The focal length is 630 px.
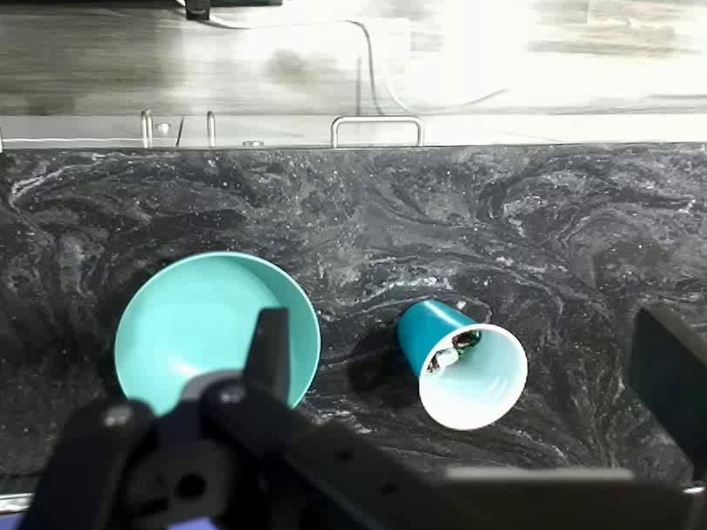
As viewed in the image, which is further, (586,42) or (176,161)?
(586,42)

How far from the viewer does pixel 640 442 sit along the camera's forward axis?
2.530 ft

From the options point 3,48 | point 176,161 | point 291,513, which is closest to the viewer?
point 291,513

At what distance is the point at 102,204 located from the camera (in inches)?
21.19

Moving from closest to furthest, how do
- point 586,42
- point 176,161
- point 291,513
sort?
point 291,513, point 176,161, point 586,42

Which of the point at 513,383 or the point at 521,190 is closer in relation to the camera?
the point at 513,383

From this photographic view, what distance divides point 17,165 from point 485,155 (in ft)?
1.352

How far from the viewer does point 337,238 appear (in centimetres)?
59.8

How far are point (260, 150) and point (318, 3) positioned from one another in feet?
2.559

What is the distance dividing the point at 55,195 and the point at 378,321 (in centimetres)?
31.5

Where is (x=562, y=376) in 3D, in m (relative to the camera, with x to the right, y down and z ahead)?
(0.232, 0.124, 0.715)

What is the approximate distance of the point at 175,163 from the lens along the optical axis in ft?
1.782

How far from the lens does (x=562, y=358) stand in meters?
0.708

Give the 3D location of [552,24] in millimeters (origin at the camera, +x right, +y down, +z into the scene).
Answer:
(414, -502, 1331)

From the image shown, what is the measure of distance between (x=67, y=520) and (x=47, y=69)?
125.7cm

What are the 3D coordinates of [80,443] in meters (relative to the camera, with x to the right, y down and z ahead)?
(-0.043, 0.028, 0.099)

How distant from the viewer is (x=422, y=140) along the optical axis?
590 mm

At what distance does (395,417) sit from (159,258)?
0.291 m

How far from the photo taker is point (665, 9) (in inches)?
54.07

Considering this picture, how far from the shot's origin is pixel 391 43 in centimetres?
127.3

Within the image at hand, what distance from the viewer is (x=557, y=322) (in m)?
0.693

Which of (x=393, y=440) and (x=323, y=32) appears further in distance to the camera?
(x=323, y=32)

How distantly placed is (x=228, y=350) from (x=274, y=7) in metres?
0.844
